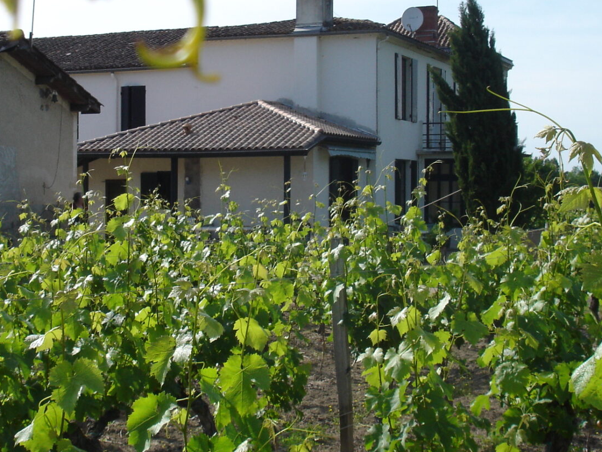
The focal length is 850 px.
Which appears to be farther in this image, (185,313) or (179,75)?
(179,75)

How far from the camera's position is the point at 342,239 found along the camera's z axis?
683 cm

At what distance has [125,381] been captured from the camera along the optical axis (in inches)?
157

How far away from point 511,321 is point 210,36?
19152mm

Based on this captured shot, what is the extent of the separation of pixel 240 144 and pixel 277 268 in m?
15.3

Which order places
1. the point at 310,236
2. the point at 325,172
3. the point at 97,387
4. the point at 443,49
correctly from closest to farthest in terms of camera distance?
the point at 97,387 → the point at 310,236 → the point at 325,172 → the point at 443,49

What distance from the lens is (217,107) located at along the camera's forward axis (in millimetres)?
24559

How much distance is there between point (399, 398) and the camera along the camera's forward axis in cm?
387

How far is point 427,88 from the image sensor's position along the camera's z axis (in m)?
25.9

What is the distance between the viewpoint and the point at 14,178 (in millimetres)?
16021

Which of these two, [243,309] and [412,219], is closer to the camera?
[243,309]

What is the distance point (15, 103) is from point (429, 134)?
13.6m

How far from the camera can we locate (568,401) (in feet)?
15.8

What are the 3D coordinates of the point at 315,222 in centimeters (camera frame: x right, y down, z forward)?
(13, -3, 745)

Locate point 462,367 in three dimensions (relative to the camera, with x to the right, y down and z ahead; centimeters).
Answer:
(88, 77, 475)

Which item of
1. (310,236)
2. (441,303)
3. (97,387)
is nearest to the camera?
(97,387)

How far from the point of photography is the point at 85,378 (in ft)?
8.92

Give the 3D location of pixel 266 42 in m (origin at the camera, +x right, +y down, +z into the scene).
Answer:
(-0.94, -5.03, 23.11)

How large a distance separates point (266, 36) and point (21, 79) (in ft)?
27.2

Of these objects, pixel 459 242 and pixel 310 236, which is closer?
pixel 459 242

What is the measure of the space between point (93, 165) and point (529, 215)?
11290 mm

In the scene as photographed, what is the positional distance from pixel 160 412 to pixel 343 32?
808 inches

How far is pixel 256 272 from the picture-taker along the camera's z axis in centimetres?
390
